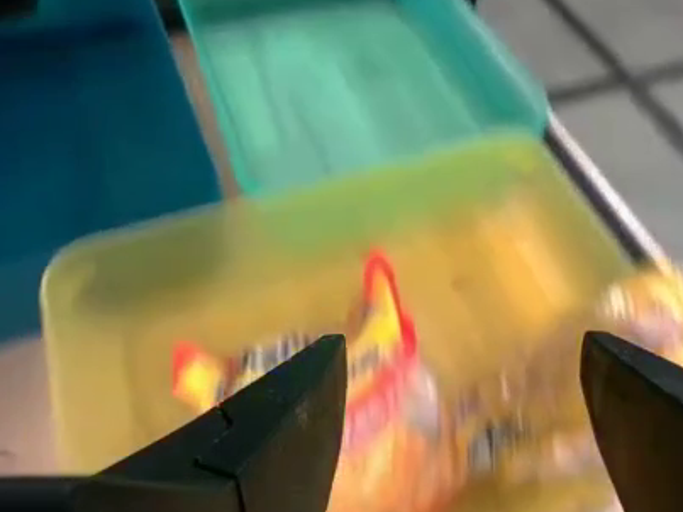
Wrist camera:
Align with the teal bin located at (361, 72): left or right?
Left
Please say if the blue bin located at (48, 151) is on the left or right of the tool.
Left
The teal bin located at (361, 72): does the gripper go up or down in its camera picture to point straight at it?
Up
please estimate depth for the blue bin located at (48, 151)
About 356 millimeters
How far do you have to raise or lower the gripper, in its own frame, to point straight at the blue bin located at (48, 151)?
Up by 3 millimeters
What is the forward (approach-axis) distance from the jaw tips to the teal bin located at (361, 72)?
About 354 millimeters
